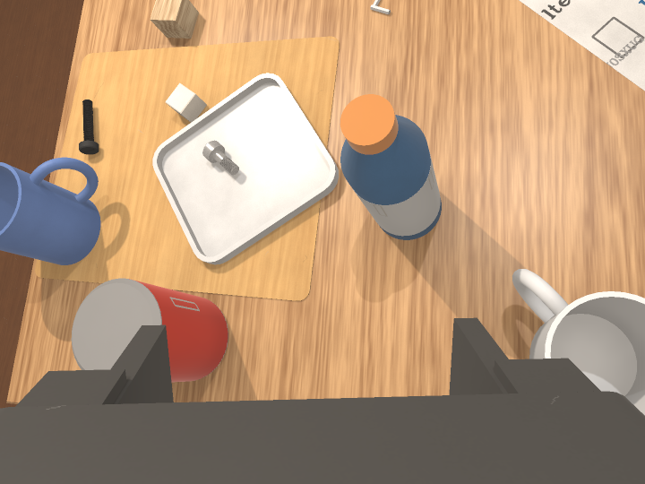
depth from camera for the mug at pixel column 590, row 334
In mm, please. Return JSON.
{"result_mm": 375}

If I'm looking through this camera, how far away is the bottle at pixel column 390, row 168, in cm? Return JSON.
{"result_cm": 30.5}

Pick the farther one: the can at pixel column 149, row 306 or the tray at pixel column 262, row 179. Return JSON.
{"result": "tray"}

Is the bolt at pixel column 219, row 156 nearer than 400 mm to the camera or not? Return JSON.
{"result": false}

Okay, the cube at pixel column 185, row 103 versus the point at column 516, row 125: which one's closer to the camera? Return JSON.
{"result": "point at column 516, row 125"}

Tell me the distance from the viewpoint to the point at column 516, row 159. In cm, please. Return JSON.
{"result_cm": 42.2}

